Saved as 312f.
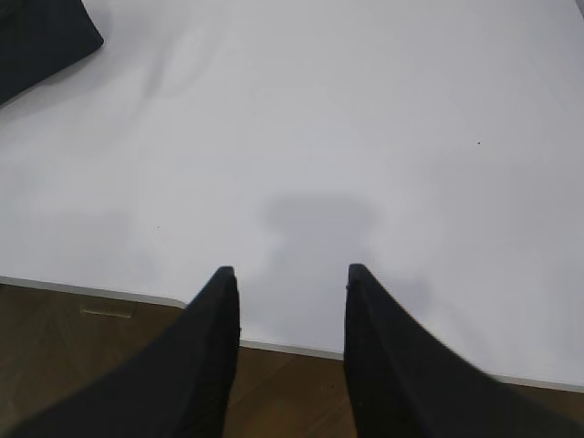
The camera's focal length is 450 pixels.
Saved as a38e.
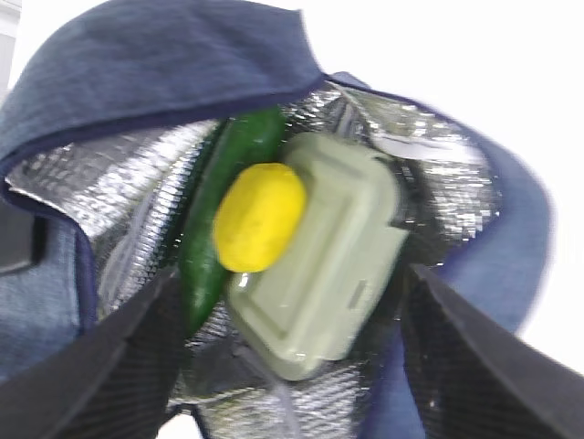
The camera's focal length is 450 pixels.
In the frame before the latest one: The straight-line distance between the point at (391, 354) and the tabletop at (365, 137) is 42 centimetres.
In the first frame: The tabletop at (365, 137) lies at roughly 48 centimetres from the camera.
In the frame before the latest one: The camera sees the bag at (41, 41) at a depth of 46 centimetres.
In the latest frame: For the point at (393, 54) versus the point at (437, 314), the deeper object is the point at (393, 54).
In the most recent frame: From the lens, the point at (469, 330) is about 9 centimetres away.
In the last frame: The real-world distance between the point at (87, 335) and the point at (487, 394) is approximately 7 centimetres.
